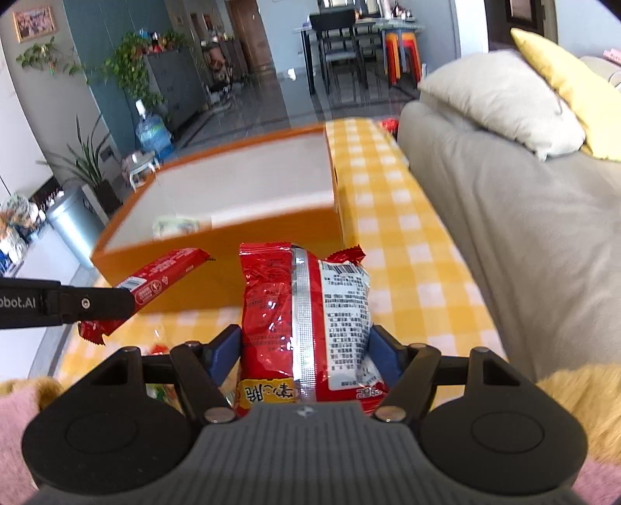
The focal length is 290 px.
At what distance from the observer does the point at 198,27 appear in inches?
134.04

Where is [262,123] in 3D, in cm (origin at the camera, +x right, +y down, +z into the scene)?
(-35.8, -113.3, 217.3)

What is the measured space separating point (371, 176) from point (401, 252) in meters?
0.18

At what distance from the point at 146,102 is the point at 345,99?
179.7 centimetres

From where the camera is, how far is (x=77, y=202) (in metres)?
1.06

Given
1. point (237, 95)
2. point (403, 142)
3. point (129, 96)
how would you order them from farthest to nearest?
point (237, 95), point (129, 96), point (403, 142)

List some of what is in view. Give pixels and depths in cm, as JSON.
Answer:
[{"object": "red snack bag", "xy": [303, 315], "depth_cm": 13.1}]

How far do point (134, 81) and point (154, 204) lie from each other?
2.45m

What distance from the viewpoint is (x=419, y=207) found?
1.246 feet

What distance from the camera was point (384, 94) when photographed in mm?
2213

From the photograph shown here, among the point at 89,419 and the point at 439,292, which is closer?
the point at 89,419

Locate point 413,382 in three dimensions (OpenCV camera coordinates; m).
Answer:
(0.029, 0.032, 0.069)

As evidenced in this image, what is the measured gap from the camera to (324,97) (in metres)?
2.39

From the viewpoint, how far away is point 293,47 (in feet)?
11.79

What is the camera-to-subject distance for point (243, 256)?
0.16 metres

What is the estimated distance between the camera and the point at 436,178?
0.62 metres

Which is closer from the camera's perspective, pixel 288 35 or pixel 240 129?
pixel 240 129

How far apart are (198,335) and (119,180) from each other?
7.462 ft
